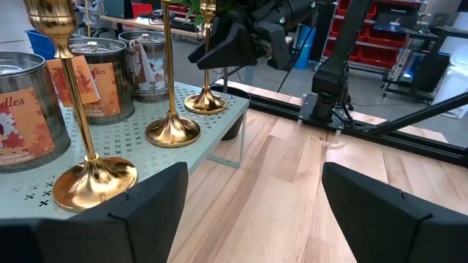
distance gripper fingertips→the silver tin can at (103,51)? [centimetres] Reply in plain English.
The separation between the fingertips and the silver tin can at (103,51) measures 25.6 centimeters.
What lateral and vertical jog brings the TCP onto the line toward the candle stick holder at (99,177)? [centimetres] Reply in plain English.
The end effector points straight at the candle stick holder at (99,177) after shifting 12.6 centimeters left and 4.8 centimeters down.
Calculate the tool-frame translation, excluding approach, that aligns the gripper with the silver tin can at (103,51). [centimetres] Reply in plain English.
The in-plane displacement from the gripper axis to the silver tin can at (103,51) amounts to 16.3 centimeters left and 5.2 centimeters up.
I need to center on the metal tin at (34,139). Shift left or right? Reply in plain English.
To center on the metal tin at (34,139), the arm must translate left.
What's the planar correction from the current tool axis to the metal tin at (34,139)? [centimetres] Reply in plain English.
To line the gripper up with the metal tin at (34,139) in its own frame, it should move 19.5 centimeters left and 2.3 centimeters down.
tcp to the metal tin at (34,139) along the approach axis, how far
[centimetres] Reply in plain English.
The forward offset of the metal tin at (34,139) from the gripper's fingertips along the tool axis is 10.2 centimeters.
